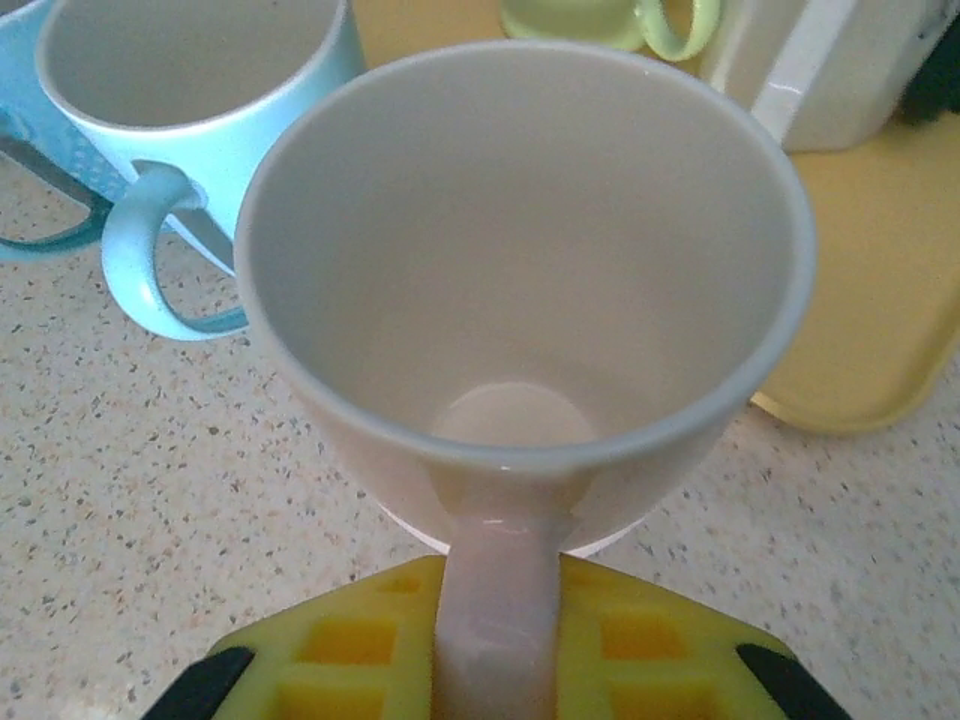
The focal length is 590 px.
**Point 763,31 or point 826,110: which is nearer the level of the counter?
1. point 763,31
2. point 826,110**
2

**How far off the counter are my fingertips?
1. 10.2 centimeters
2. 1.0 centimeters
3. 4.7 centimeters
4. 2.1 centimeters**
1

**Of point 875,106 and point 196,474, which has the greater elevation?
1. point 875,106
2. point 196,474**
1

